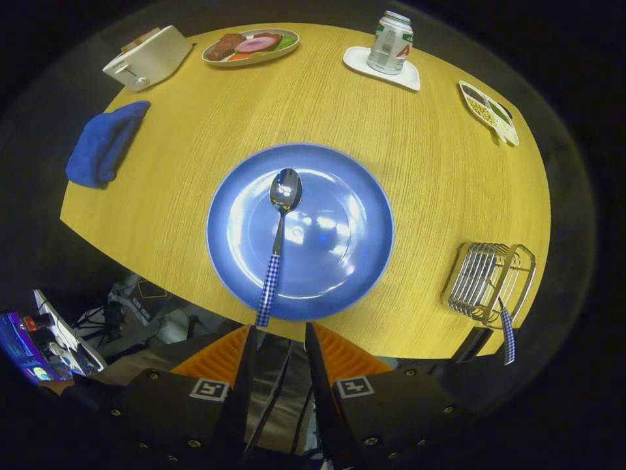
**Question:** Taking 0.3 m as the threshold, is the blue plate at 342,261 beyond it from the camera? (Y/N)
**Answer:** N

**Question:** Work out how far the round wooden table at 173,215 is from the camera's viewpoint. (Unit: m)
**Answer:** 0.246 m

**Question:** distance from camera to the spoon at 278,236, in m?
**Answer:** 0.232 m

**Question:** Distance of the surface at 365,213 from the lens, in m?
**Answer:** 0.238 m

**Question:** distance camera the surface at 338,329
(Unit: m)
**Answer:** 0.241 m

